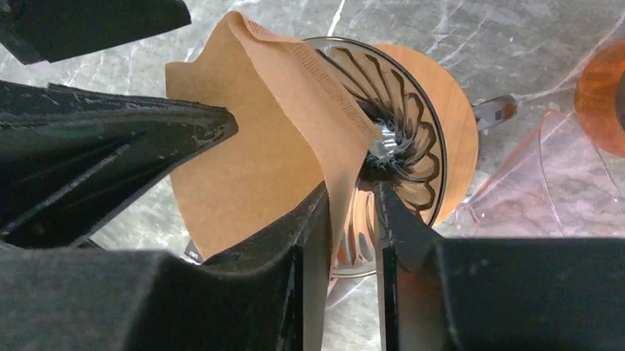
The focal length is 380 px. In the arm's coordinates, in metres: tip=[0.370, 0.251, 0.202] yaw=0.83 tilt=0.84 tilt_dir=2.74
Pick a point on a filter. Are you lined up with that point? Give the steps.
Filter: pixel (255, 134)
Where the gripper would land if lowered straight down: (354, 188)
Error right in the image ≈ -0.044 m
Error up in the image ≈ 0.020 m
Image right, in the arm's axes = (cos(yaw), sin(yaw)) = (cos(0.83), sin(0.83)) = (0.675, 0.738)
Image up, in the arm's axes = (-sin(yaw), cos(yaw)) = (-0.738, 0.675)
Move = error right · image right + error up · image up = -0.044 · (0.675, 0.738) + 0.020 · (-0.738, 0.675) = (-0.044, -0.019) m
Target = tip + move = (0.370, 0.251) + (-0.044, -0.019) = (0.326, 0.232) m
Length of the move = √((-0.044)² + (-0.019)²) = 0.048 m
Lined up (within 0.02 m)? 0.048 ≥ 0.02, so no
